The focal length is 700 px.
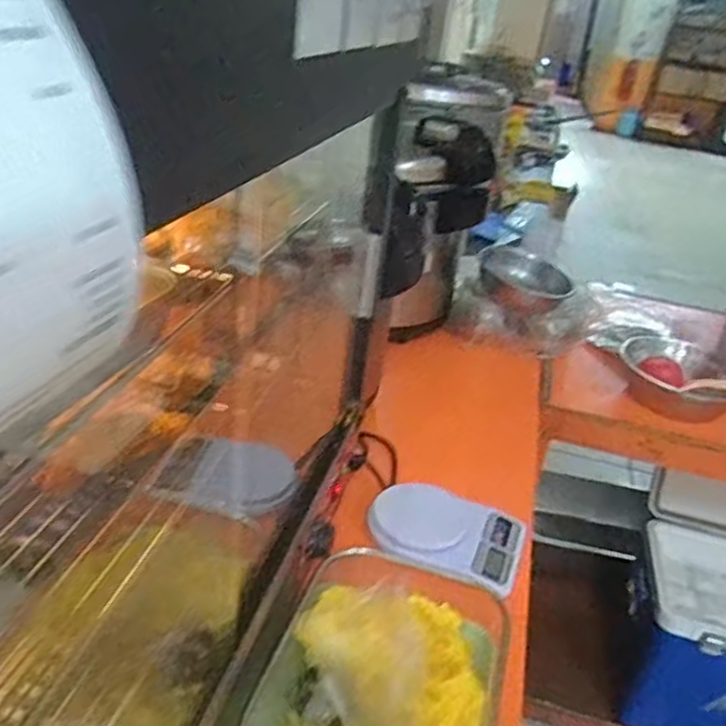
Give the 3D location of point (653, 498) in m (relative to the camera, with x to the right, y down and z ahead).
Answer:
(0.685, 0.320, 1.661)

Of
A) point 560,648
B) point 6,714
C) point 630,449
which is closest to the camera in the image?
point 6,714

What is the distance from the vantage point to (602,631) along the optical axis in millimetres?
1774

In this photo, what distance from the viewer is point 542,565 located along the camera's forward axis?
6.035 ft

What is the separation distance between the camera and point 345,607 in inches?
28.22

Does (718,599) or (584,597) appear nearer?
(718,599)

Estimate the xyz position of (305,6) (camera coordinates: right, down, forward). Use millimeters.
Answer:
(-31, -193, 381)

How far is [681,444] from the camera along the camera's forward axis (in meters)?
1.26

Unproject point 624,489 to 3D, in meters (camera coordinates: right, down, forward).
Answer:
(0.831, 0.402, 2.237)

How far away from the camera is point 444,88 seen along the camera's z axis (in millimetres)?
1722

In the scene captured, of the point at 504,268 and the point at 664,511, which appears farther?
the point at 664,511

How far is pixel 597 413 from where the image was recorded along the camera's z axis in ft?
4.20

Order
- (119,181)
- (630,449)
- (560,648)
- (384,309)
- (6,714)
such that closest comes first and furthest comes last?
1. (119,181)
2. (6,714)
3. (384,309)
4. (630,449)
5. (560,648)

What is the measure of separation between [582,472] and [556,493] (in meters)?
0.12

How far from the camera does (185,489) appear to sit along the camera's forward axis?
2.633 ft

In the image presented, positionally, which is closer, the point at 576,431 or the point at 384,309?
the point at 384,309

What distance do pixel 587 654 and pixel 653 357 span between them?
2.738ft

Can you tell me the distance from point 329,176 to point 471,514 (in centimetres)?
48.1

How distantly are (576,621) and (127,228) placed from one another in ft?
6.05

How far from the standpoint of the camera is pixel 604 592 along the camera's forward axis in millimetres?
1814

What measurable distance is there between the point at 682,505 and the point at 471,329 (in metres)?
0.72

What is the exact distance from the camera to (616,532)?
7.423 feet

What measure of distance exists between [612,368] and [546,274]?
0.820ft
